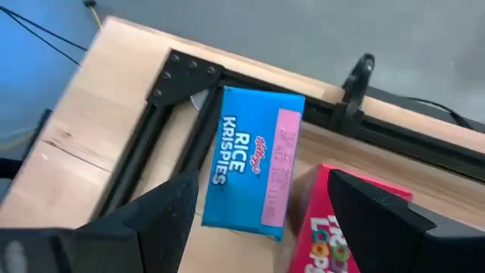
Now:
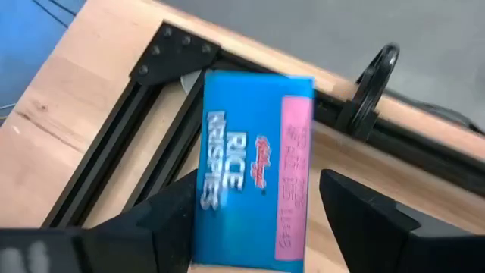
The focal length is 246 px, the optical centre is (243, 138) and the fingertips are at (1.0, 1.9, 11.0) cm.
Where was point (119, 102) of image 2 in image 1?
[140, 122]
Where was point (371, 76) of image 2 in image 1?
[354, 82]
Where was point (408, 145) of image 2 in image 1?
[392, 137]
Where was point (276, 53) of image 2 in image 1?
[272, 68]
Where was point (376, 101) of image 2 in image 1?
[360, 103]
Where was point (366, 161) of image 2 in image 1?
[355, 152]
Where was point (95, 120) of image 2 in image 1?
[116, 141]
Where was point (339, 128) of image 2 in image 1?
[330, 128]
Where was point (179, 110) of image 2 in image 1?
[193, 125]
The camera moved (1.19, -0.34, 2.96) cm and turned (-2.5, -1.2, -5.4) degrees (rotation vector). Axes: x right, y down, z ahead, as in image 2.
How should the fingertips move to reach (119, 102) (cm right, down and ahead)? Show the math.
Same point in image 1: (140, 122)
Lens distortion: small
Without the rotation = (140, 122) rotated by (2.5, 1.2, 5.4) degrees = (148, 102)
Parallax in x = 148 - 119 = 29 px
Pixels from centre = 148 - 243 = -95 px
Depth = (focal length × move right - pixels from centre × move ahead) / parallax = (246 × 1.19 - (-95) × 2.96) / 29 = (292.74 - (-281.2)) / 29 = 573.94 / 29 = 19.8 cm
Right of the camera = (x - centre x) × depth / focal length = (119 - 243) × 19.8 / 246 = -10.0 cm
Down from the camera = (y - centre y) × depth / focal length = (102 - 138) × 19.8 / 246 = -2.9 cm
From the fingertips = (right, down, depth) - fingertips = (-10.0, -2.9, 19.8) - (1.0, 1.9, 11.0) = (-11.0, -4.8, 8.8) cm
Is that point where the fingertips would close? no
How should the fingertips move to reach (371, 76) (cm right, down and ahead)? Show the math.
Same point in image 1: (354, 82)
Lens distortion: small
Without the rotation = (354, 82) rotated by (2.5, 1.2, 5.4) degrees = (367, 81)
Parallax in y = 81 - 76 = 5 px, too small to triangulate
Depth by eye ≈ 17.4 cm
Right of the camera = (x - centre x) × depth / focal length = (371 - 243) × 17.4 / 246 = 9.1 cm
Down from the camera = (y - centre y) × depth / focal length = (76 - 138) × 17.4 / 246 = -4.4 cm
From the fingertips = (right, down, depth) - fingertips = (9.1, -4.4, 17.4) - (1.0, 1.9, 11.0) = (8.1, -6.3, 6.4) cm
Is that point where the fingertips would close? no
